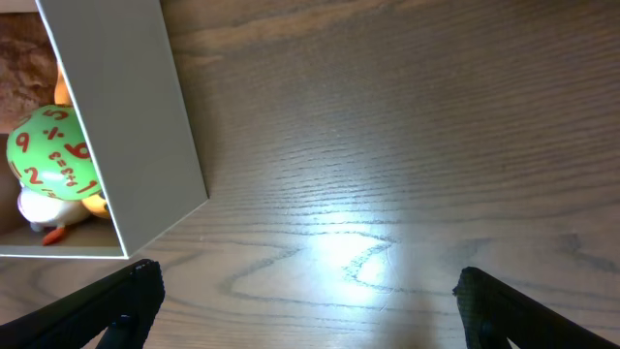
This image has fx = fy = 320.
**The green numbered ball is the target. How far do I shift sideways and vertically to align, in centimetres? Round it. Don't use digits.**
Left sixteen centimetres / up one centimetre

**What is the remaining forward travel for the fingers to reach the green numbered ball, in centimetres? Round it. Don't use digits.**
Twelve centimetres

